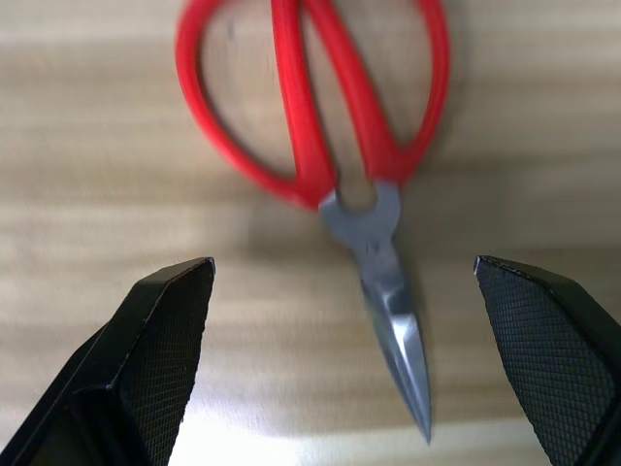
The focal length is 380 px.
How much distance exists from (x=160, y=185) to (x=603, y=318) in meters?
0.12

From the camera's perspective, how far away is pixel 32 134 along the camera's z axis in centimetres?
12.7

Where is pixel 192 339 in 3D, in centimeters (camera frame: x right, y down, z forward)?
(-2.6, 2.3, 8.5)

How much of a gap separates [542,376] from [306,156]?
0.288 ft

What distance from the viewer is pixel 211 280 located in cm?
10.0

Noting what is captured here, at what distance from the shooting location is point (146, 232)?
5.00 inches

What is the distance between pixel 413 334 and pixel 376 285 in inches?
0.75

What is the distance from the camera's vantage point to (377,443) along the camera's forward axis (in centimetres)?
12.4

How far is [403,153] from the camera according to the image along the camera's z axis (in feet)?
0.41

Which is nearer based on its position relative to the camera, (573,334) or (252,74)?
(573,334)

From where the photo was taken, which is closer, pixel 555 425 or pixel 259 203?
pixel 555 425

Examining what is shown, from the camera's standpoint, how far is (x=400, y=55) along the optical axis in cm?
13.0

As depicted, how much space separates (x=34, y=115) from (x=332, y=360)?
12.9cm

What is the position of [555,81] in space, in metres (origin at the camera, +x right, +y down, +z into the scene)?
(0.086, -0.054, 0.131)

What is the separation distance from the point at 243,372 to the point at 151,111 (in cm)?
9.2

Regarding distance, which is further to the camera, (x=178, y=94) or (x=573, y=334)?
(x=178, y=94)

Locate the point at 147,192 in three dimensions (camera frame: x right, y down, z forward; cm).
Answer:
(-5.4, -1.4, 12.7)

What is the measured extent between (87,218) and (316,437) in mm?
105

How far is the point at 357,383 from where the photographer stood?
0.410 ft

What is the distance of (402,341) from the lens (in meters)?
0.12

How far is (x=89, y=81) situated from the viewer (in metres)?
0.13
